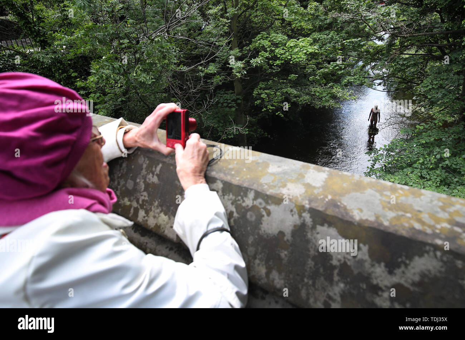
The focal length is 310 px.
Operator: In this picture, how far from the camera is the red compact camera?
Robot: 0.689 m
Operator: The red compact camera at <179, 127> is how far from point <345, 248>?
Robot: 0.416 m
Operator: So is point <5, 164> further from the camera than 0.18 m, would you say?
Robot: yes
